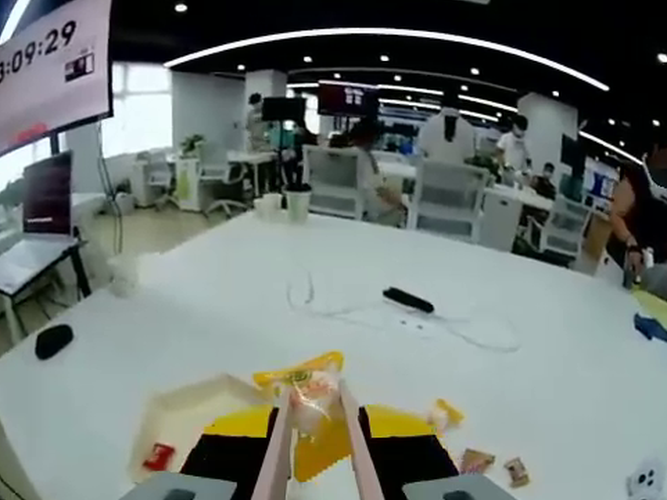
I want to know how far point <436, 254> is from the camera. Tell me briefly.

In camera coordinates, point <436, 254> has a depth of 0.88 m.

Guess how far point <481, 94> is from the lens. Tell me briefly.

In camera coordinates, point <481, 94> has a depth of 4.95 m.

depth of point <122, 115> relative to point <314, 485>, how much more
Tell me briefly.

Relative to the camera, point <122, 115> is deeper than point <314, 485> by 3.24 m.

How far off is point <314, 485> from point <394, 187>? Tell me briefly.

Going straight from point <394, 187> to point <314, 485> covers 2.60 m.

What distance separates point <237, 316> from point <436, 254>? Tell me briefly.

Point <436, 254> lies at a distance from point <237, 316> of about 0.63 m.

